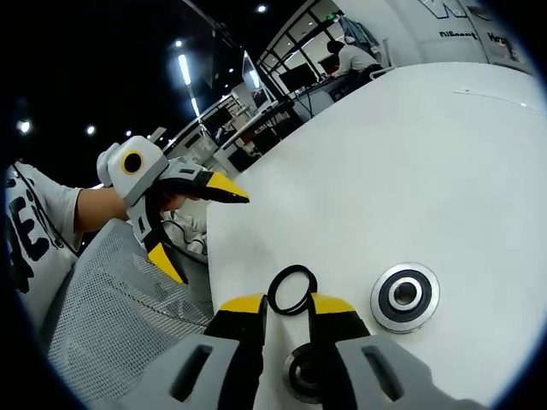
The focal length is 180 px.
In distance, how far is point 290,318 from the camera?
0.123 metres

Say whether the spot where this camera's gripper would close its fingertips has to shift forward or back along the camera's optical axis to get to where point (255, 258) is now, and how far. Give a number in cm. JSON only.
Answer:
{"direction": "forward", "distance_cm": 8.0}

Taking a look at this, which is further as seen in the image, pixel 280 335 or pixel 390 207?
pixel 390 207

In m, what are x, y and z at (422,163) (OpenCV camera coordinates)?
(0.152, -0.049, 0.146)

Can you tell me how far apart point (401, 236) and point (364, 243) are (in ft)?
0.103

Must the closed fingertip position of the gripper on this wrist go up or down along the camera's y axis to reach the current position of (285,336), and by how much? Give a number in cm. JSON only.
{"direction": "down", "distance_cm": 3.4}

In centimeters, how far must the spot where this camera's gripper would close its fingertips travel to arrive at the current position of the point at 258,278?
6.0

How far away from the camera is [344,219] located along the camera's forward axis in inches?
6.59

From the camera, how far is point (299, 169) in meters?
0.318

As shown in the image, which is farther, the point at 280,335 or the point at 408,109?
the point at 408,109

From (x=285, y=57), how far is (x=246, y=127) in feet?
13.460

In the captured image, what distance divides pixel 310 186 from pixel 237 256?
0.140 meters

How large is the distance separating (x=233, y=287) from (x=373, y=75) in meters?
1.976

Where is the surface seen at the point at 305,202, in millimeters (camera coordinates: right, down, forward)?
(31, -8, 229)

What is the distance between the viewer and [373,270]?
11.3cm

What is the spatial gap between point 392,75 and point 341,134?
0.589 m

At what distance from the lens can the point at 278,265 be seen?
17.6 centimetres

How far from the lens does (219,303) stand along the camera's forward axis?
0.595ft

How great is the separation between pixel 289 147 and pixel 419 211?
0.397 m

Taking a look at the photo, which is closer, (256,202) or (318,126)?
(256,202)

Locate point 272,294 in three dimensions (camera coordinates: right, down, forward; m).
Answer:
(-0.008, 0.076, 0.149)

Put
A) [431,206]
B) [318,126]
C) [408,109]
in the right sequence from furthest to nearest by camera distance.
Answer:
[318,126]
[408,109]
[431,206]

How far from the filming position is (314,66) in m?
2.814

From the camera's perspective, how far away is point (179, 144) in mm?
4090

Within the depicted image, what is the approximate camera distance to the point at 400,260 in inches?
4.05

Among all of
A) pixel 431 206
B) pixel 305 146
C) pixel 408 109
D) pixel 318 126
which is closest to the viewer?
pixel 431 206

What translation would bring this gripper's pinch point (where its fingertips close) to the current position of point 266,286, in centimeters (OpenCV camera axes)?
(-1.9, 1.3, 3.8)
